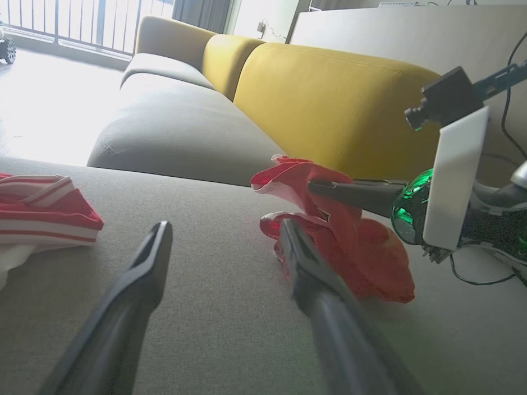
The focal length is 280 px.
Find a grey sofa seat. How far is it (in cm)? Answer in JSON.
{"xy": [178, 133], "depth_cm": 69.8}
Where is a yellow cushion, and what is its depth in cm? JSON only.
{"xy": [325, 98], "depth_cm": 80.2}
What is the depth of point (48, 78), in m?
2.186
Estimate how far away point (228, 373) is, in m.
0.204
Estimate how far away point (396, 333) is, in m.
0.279
